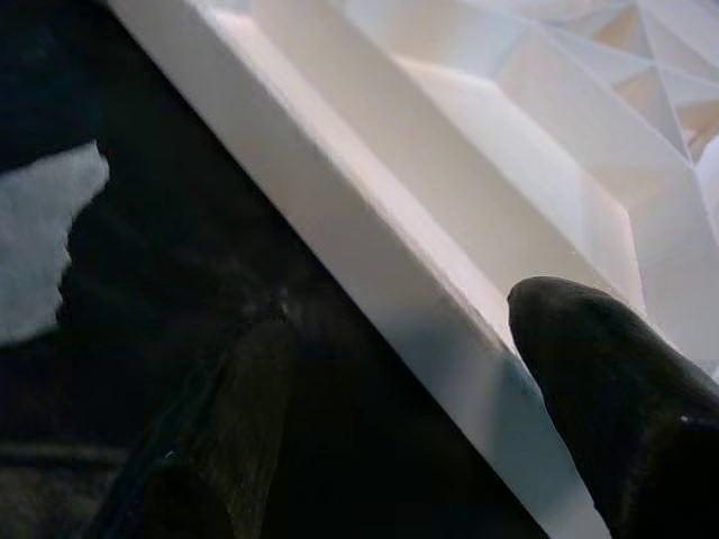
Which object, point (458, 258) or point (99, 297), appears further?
point (458, 258)

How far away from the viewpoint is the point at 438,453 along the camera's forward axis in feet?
0.414

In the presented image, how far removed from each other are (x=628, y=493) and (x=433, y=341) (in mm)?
60

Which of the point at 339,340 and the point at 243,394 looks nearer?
the point at 243,394

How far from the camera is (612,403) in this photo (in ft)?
0.207

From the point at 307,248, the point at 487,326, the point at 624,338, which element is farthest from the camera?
the point at 307,248

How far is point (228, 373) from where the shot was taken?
0.229 feet

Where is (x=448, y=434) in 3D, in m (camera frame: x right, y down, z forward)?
(0.025, 0.049, 0.129)

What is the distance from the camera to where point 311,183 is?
0.129m

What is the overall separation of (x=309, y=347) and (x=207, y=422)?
0.068 metres

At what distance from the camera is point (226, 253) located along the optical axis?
136 millimetres

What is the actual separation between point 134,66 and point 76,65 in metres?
0.018

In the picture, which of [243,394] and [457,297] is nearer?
[243,394]

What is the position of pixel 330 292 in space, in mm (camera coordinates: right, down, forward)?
(-9, 9, 140)

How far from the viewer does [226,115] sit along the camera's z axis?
14.2 cm

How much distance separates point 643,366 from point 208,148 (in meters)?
0.140

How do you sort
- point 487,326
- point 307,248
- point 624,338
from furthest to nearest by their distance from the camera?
point 307,248 → point 487,326 → point 624,338

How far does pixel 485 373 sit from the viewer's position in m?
0.107

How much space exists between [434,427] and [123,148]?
126 mm

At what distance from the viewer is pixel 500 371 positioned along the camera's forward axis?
0.104 metres

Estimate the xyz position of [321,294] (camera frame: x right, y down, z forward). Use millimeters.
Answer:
(-12, 9, 139)

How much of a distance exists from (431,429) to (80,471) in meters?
0.086

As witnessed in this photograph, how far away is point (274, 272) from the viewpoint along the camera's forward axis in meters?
0.139
